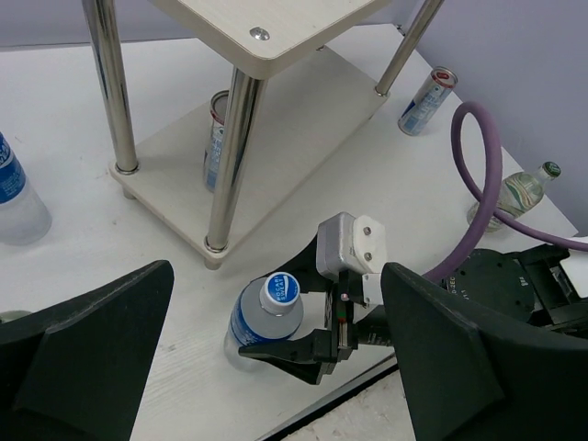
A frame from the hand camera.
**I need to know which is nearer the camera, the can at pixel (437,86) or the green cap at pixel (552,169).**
green cap

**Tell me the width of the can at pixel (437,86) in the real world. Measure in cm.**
5.1

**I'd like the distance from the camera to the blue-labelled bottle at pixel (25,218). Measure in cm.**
40.4

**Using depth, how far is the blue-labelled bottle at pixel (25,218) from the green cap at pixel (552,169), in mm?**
714

